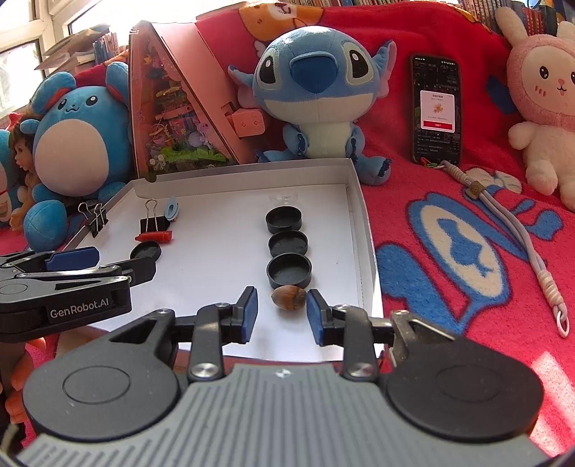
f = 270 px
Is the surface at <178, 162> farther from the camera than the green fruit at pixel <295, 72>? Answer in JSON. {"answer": null}
Depth reading at the nut in millimetres? Answer in JSON. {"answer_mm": 175}
What's the depth of the surface at <369, 146> in this frame in millimetres? Answer in JSON. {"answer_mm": 355}
what is distance between the surface at <418, 129> and the scale at pixel <240, 51>
Measure in millimetres. Answer in JSON. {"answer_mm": null}
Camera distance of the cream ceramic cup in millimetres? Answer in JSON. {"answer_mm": null}
What's the camera depth reading for the red fleece blanket at pixel <449, 222> in millimetres? Answer in JSON. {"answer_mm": 225}
